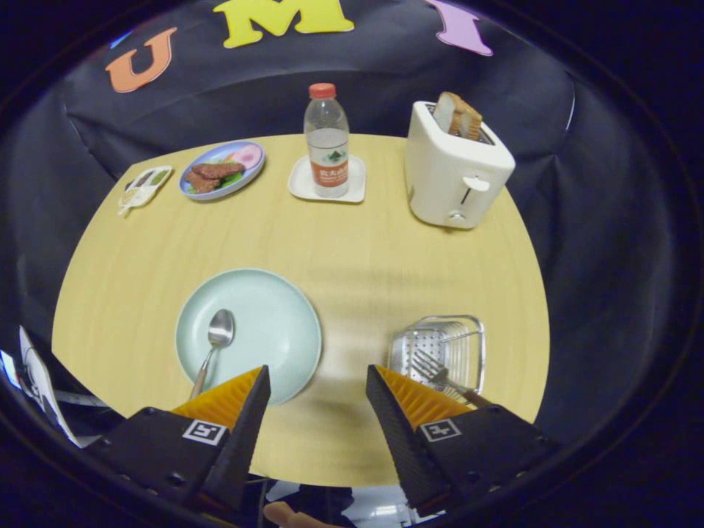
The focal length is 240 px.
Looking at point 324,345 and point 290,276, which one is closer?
point 324,345

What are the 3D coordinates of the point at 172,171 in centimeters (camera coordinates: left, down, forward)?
(46.5, -29.2, 44.5)

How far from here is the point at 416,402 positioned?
0.303ft

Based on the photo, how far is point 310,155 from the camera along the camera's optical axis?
307 mm

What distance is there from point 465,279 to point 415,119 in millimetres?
296

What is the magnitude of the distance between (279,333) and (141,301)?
277 mm

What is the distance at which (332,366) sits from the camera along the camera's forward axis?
0.258 metres

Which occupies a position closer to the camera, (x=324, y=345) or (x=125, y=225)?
(x=324, y=345)

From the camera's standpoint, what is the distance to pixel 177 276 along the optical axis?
311mm

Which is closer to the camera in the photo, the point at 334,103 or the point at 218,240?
the point at 334,103

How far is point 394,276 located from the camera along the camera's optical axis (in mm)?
323

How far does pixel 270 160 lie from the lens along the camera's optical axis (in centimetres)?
44.8

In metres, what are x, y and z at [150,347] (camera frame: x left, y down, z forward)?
(0.309, 0.153, 0.244)

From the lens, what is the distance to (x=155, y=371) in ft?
0.737

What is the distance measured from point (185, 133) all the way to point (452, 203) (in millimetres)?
798

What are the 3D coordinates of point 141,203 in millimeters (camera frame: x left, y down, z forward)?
(489, -173, 370)

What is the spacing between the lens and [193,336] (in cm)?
25.8

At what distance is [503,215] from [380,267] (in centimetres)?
30.2

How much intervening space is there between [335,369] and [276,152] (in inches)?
20.14

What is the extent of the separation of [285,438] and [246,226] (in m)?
0.372

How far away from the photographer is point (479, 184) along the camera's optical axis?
0.253 meters
